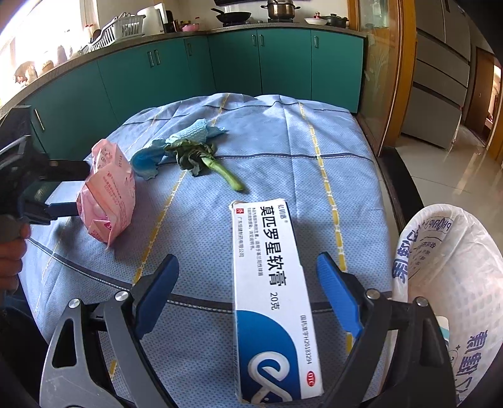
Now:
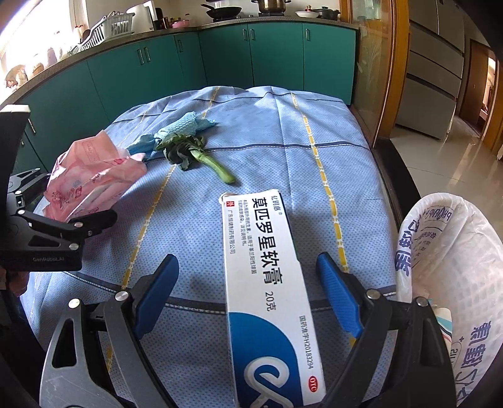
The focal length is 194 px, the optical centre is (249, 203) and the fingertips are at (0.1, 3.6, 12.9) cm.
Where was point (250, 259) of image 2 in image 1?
[257, 262]
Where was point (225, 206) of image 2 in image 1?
[235, 212]
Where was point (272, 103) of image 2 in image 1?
[280, 112]
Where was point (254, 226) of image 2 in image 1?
[261, 232]
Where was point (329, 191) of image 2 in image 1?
[332, 201]
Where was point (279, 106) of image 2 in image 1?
[286, 116]
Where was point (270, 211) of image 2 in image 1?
[277, 219]
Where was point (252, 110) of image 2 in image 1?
[261, 119]
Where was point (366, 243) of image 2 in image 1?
[365, 251]
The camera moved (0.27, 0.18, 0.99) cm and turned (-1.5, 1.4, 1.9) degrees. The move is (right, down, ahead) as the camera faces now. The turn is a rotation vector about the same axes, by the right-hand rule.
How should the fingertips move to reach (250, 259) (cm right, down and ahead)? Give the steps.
Match in image 1: (257, 262)
Lens distortion: small
Corrected for the turn = (257, 262) rotated by (1.5, -1.4, -1.9) degrees = (254, 256)
Disparity in x = 254 − 250 = 4 px, too small to triangulate
Estimated depth ≈ 9.9 cm
Right of the camera = (x − centre x) × depth / focal length = (250 − 249) × 9.9 / 194 = 0.1 cm
Down from the camera = (y − centre y) × depth / focal length = (259 − 203) × 9.9 / 194 = 2.9 cm
Offset = (right, down, depth) − fingertips = (0.1, 2.9, 9.9) − (0.1, 3.6, 12.9) = (0.0, -0.7, -3.0) cm
Would the fingertips close on that exact spot? maybe
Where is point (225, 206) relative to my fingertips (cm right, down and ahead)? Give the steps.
Match in image 1: (235, 212)
Lens distortion: small
Corrected for the turn = (235, 212) rotated by (1.5, -1.4, -1.9) degrees = (230, 207)
Disparity in x = 230 − 225 = 5 px, too small to triangulate
Estimated depth ≈ 12.5 cm
Right of the camera = (x − centre x) × depth / focal length = (225 − 249) × 12.5 / 194 = -1.5 cm
Down from the camera = (y − centre y) × depth / focal length = (206 − 203) × 12.5 / 194 = 0.2 cm
Offset = (right, down, depth) − fingertips = (-1.5, 0.2, 12.5) − (0.1, 3.6, 12.9) = (-1.6, -3.4, -0.4) cm
Would the fingertips close on that exact spot? no
